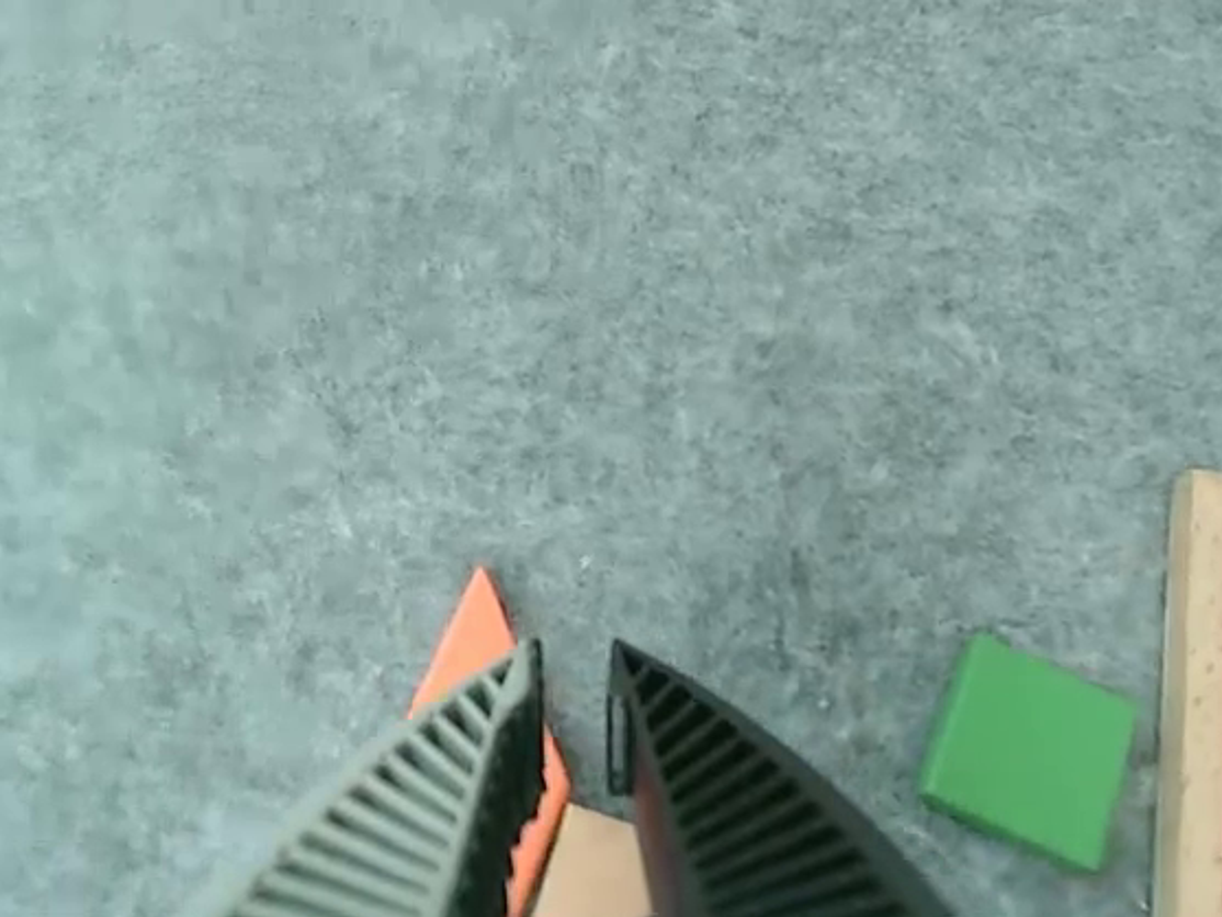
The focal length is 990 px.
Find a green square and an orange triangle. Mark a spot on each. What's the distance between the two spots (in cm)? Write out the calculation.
Green square: pixel (1025, 757), depth: about 19.4 cm
Orange triangle: pixel (593, 900), depth: about 18.0 cm
Offset across the image: about 8.6 cm
Depth offset = 19.4 - 18.0 = 1.4 cm
Total distance = sqrt(offset across the image^2 + depth offset^2) = sqrt(8.6^2 + 1.4^2) = 8.7 cm
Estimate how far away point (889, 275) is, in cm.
24.4
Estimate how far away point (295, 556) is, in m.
0.21
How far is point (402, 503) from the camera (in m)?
0.21
